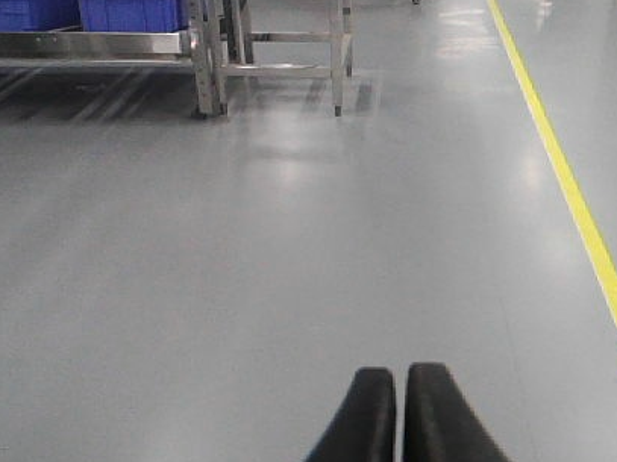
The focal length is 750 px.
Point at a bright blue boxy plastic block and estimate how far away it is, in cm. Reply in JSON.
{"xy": [112, 0], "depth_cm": 261.5}
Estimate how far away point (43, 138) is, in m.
2.692
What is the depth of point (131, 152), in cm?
259.1
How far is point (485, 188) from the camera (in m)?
2.383
